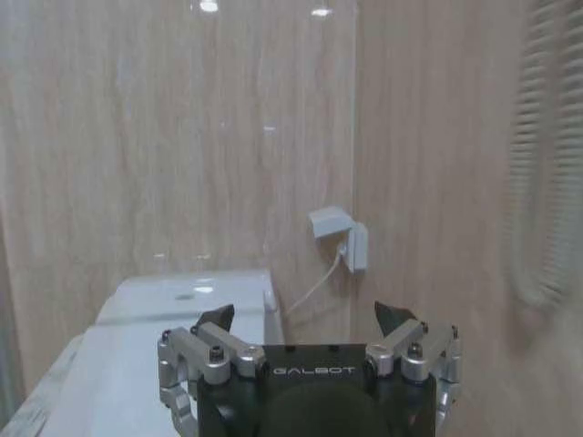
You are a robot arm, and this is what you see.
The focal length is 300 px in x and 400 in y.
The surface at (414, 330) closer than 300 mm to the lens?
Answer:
Yep.
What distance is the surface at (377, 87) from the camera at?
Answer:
724 mm.
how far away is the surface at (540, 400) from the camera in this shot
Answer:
309 mm.
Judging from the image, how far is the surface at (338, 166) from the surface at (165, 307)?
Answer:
563 mm.
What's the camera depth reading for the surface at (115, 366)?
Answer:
546 mm.
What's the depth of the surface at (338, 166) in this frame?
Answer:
913 mm.
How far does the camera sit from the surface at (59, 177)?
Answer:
841 mm.
